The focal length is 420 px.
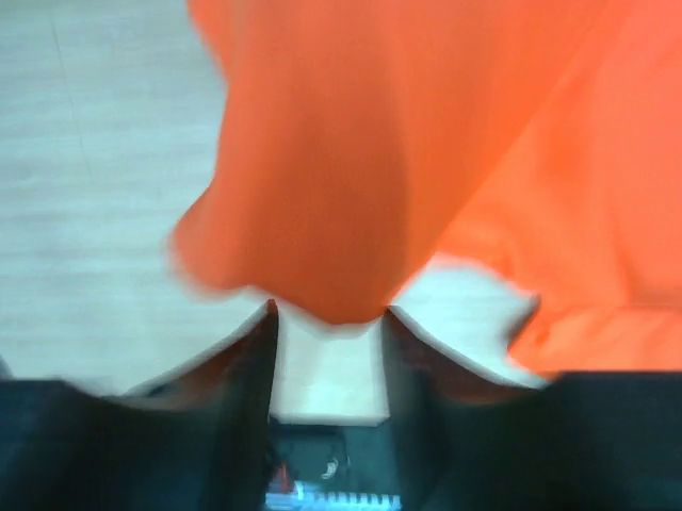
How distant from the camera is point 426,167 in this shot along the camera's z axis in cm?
24.1

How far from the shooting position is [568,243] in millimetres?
277

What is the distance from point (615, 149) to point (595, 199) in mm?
32

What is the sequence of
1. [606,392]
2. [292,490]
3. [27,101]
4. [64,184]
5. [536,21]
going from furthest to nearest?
[292,490] → [64,184] → [27,101] → [536,21] → [606,392]

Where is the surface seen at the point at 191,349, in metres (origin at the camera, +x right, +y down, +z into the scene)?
(-0.131, 0.080, 0.361)

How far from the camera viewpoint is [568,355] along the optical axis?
317mm

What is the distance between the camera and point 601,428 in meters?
0.032

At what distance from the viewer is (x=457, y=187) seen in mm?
253

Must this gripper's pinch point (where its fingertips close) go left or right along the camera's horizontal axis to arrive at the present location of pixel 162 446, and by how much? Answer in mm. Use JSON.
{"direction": "left", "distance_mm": 18}

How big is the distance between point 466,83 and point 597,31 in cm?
7.3

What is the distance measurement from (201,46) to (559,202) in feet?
0.792

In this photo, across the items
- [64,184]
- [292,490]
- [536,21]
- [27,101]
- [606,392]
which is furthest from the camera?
[292,490]

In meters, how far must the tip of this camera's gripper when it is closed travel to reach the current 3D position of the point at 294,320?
0.191

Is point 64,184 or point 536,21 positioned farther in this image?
point 64,184

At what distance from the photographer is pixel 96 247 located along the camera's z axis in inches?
12.78

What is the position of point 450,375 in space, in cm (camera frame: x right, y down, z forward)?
(2.1, 2.3, 8.2)

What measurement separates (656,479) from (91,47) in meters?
0.324

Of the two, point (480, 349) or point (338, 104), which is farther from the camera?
point (480, 349)

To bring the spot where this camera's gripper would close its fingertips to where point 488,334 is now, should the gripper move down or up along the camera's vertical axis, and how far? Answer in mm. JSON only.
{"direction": "down", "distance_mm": 40}

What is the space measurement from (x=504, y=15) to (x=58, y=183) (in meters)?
0.311

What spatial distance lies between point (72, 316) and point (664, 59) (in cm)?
45.9

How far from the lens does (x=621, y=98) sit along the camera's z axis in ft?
0.768

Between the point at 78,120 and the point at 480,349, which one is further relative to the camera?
the point at 480,349

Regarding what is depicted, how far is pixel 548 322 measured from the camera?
0.304 meters

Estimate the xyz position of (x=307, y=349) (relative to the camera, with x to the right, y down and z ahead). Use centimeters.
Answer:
(-2.9, 7.6, 34.6)

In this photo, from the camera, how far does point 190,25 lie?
0.244 meters

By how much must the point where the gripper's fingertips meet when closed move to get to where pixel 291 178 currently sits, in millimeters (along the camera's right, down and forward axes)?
(-25, -63, 85)
